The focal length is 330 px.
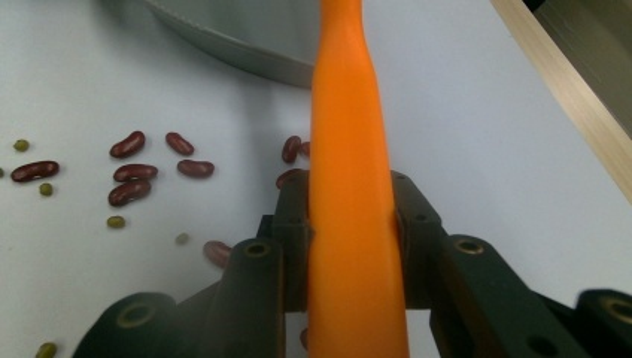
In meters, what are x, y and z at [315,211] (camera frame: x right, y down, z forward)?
(0.000, 0.008, 0.084)

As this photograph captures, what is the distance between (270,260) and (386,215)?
3.1cm

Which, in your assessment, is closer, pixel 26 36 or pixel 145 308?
pixel 145 308

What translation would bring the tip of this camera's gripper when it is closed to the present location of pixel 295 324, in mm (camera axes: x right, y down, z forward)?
(-16, 48, 8)

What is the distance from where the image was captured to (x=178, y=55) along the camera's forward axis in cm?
17.5

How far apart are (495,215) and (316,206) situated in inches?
5.37

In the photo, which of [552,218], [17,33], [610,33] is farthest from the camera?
[610,33]

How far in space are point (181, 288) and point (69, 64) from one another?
0.403ft

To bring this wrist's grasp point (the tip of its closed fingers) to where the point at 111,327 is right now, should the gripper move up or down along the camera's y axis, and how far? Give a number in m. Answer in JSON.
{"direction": "down", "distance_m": 0.018}

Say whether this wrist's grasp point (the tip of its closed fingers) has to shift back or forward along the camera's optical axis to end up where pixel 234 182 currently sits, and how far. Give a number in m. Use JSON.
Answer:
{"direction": "forward", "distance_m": 0.034}

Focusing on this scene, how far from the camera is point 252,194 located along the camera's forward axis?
0.15 meters

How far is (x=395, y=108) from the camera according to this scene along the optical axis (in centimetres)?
19.9

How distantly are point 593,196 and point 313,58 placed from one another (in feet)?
0.65

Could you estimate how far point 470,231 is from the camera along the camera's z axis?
0.549 feet

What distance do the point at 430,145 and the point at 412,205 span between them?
0.389 ft

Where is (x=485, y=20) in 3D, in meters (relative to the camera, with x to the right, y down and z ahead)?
(0.150, -0.140, 0.285)

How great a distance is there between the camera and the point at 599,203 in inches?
8.02

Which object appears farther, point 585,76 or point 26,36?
point 585,76

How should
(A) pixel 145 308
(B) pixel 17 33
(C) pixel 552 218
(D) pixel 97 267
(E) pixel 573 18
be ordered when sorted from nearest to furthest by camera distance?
(A) pixel 145 308
(D) pixel 97 267
(B) pixel 17 33
(C) pixel 552 218
(E) pixel 573 18

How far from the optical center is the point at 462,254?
0.07 m

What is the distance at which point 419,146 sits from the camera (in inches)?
7.40

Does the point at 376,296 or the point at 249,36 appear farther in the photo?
the point at 249,36

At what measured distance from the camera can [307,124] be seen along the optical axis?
0.573ft

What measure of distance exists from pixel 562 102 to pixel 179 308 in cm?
34.3

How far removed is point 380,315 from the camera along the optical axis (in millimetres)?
67

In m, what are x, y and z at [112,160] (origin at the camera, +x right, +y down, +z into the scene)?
(-0.086, -0.008, 0.137)

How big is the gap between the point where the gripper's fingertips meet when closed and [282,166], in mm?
53
